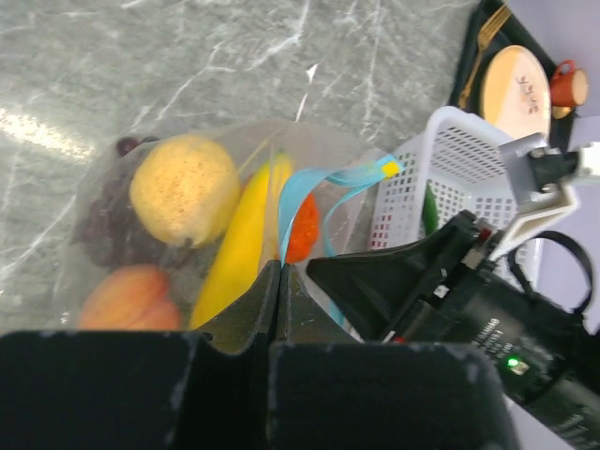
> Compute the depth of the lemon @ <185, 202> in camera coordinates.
Approximately 26.8 cm.
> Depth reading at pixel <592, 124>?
Approximately 76.6 cm.
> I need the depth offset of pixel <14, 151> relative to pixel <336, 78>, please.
Approximately -15.4 cm.
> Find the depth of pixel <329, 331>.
Approximately 8.1 cm.
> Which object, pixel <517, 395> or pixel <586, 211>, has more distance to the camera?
Pixel <586, 211>.
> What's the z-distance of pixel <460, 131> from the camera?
Approximately 42.0 cm.
